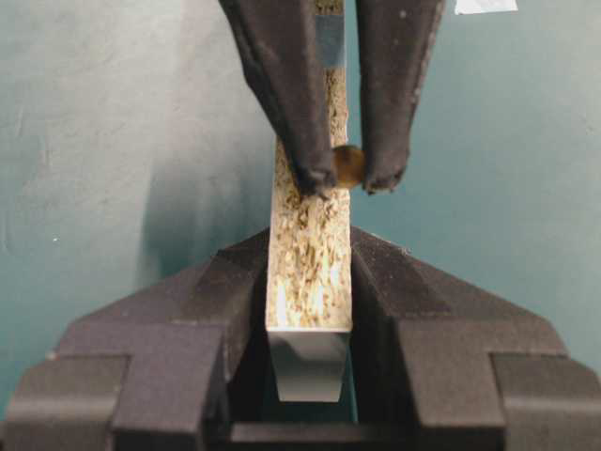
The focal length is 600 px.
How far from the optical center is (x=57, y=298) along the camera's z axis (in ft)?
0.619

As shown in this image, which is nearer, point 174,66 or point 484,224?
point 484,224

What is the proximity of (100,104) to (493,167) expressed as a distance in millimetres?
146

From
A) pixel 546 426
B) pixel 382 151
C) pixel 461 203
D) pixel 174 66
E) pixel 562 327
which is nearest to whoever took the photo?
pixel 546 426

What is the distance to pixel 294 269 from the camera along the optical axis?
125 mm

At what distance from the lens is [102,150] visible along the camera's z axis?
8.49 inches

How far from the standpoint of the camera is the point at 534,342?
0.081 metres

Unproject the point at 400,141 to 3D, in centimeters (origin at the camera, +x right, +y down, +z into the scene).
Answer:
(2.0, -1.4, 10.7)

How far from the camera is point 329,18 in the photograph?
0.529ft

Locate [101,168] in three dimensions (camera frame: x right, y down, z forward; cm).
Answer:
(-6.7, -1.9, 21.2)

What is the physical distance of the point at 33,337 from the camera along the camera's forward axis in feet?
0.599

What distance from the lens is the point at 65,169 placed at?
21.2cm

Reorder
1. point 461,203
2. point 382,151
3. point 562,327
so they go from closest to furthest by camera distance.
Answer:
point 382,151
point 562,327
point 461,203

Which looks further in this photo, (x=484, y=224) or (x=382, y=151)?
(x=484, y=224)

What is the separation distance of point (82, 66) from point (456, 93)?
0.145 meters

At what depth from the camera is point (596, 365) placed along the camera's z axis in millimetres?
174

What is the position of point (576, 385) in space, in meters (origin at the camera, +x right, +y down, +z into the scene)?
(0.035, 0.020, 0.073)

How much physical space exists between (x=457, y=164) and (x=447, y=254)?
3.5 cm

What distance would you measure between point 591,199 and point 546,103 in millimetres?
42

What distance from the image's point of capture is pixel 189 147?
21.5cm

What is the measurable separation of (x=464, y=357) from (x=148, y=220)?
0.142m

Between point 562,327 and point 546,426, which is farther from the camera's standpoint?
point 562,327

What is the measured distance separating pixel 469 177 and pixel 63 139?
0.479ft
